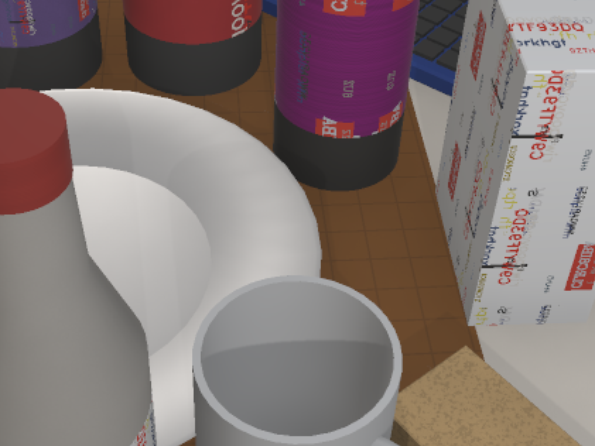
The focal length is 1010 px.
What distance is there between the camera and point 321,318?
39.8 cm

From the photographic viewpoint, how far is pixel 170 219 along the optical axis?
555 mm

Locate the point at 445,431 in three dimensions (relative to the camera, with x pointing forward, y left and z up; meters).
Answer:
(0.443, -0.064, -0.090)

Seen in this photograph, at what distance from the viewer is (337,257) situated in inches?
21.45

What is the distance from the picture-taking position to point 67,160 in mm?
260

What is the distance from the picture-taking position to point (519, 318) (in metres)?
0.51

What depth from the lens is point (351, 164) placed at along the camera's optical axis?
568mm

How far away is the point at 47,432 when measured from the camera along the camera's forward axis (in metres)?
0.30

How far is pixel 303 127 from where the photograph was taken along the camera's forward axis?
55.7cm

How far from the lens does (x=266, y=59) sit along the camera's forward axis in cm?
67.1

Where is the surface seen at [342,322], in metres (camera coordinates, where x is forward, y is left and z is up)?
(0.394, -0.018, -0.038)

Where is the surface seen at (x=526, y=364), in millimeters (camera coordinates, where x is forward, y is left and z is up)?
(499, -112, -70)
